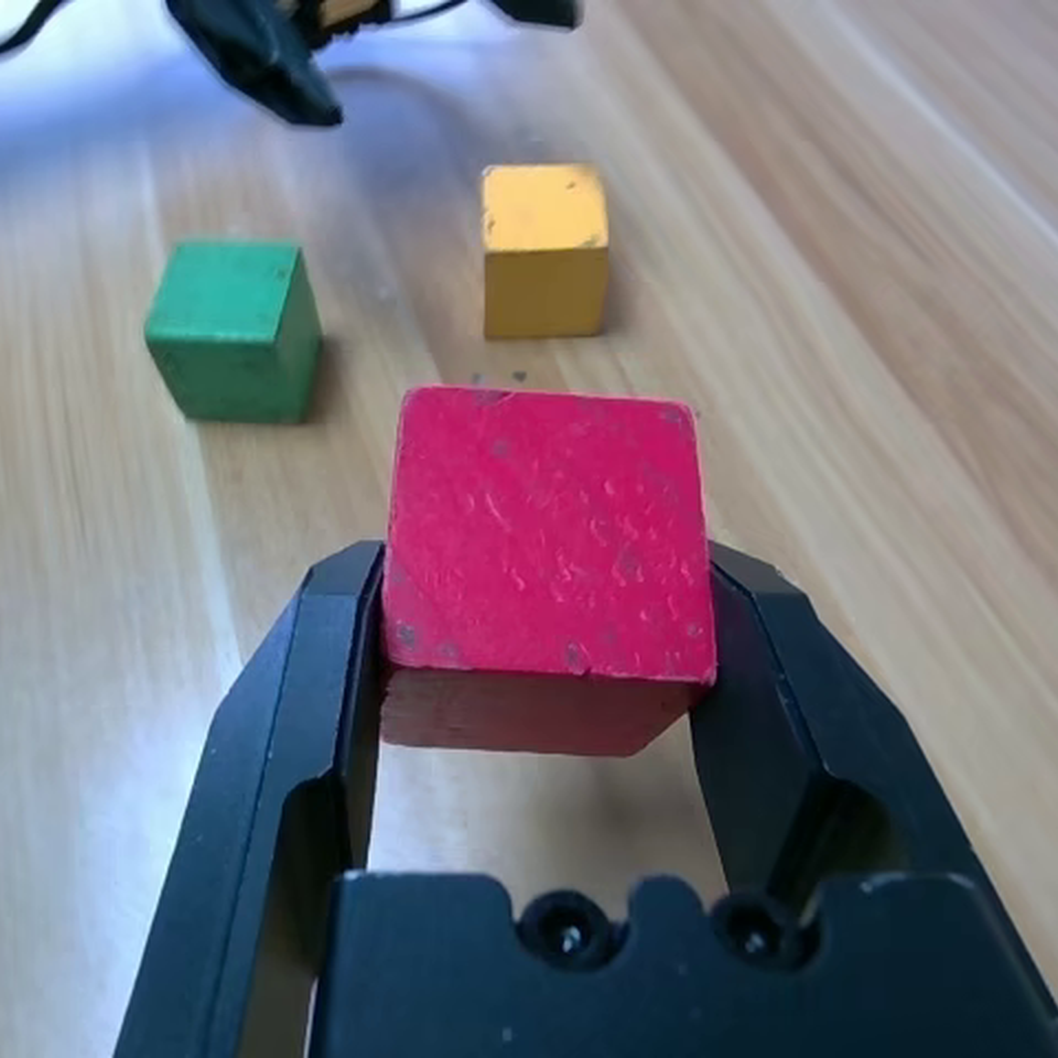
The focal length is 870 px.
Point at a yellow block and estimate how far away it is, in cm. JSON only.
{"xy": [543, 210], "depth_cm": 26.2}
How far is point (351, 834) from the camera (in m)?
0.085
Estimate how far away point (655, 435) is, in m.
0.117
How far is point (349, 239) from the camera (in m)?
0.310
